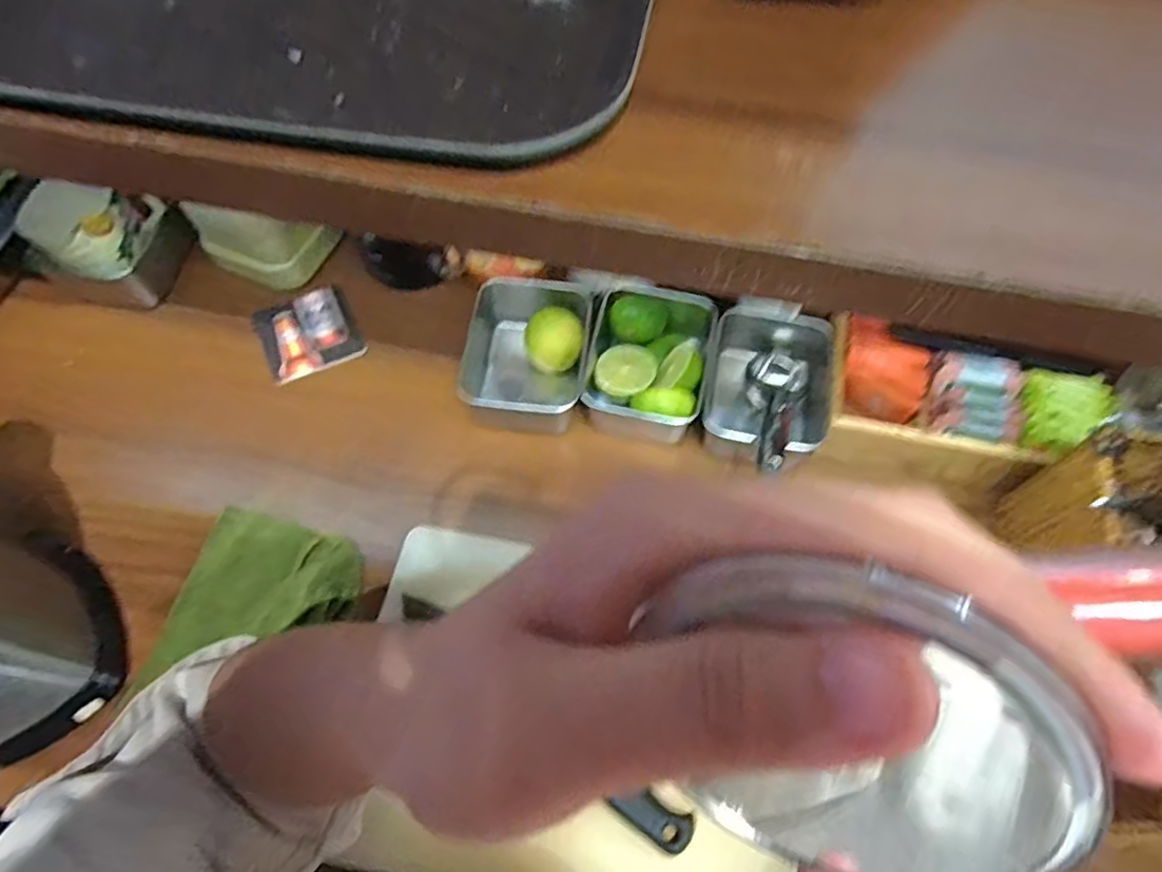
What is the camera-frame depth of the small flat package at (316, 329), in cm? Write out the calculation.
Edge pixels: (263, 353), (353, 318)
Real span across the line of sight ≈ 9.3 cm
Span in the image = sqrt((353 - 263)^2 + (353 - 318)^2) = 97 px
Focal length ≈ 690 px
Distance from the camera = focal length * real span / span in the image = 690 * 9.3 / 97 = 66.2 cm
